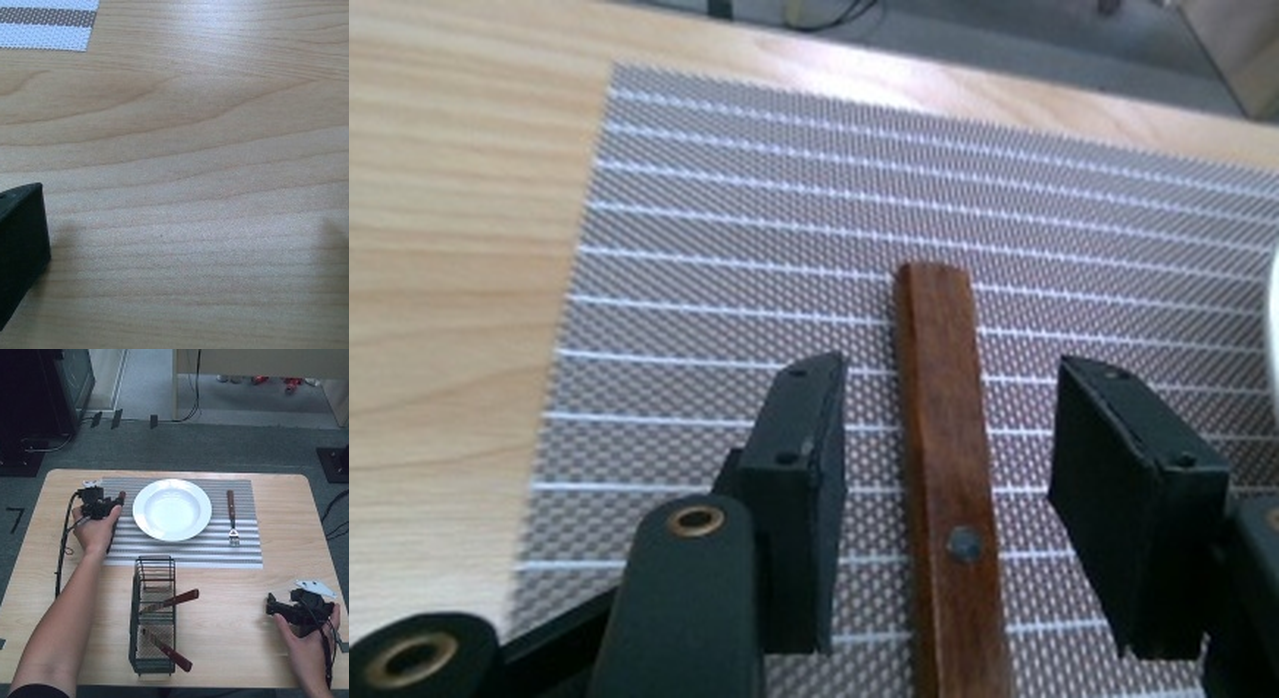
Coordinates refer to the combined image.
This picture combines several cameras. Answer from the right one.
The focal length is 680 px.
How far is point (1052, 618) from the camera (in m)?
0.119
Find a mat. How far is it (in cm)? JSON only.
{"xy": [700, 266], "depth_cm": 14.1}
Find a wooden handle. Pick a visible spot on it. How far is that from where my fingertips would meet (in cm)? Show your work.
Where the fingertips would meet: pixel (949, 418), depth ≈ 11.4 cm
Wooden handle: pixel (949, 468), depth ≈ 10.0 cm
Ahead = object depth - fingertip depth = 10.0 - 11.4 = -1.4 cm
Right of the fingertips ≈ -0.1 cm
Down from the fingertips ≈ 0.6 cm
Total distance = √(ahead² + right² + down²) = √((-1.4)² + (-0.1)² + 0.6²) = 1.5 cm
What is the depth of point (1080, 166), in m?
0.197
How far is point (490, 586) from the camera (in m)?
0.099
